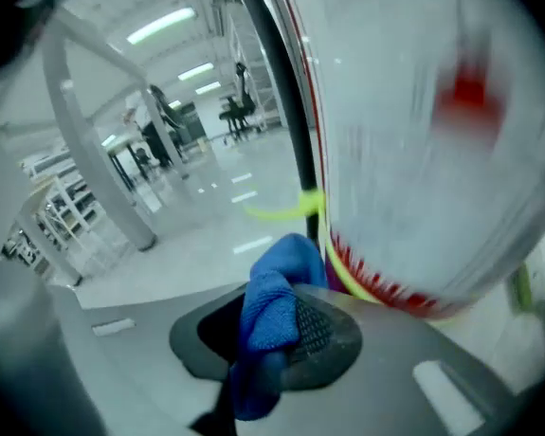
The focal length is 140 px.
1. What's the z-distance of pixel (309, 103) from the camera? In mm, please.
It's roughly 861 mm from the lens.
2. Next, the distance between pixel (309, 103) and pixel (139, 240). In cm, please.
Close to 123.8 cm.
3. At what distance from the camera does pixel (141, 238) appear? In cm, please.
I'd estimate 31.8 cm.
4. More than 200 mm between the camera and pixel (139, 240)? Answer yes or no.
yes
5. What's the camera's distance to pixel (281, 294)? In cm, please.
7.4 cm.
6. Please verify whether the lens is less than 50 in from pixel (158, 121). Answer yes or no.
yes
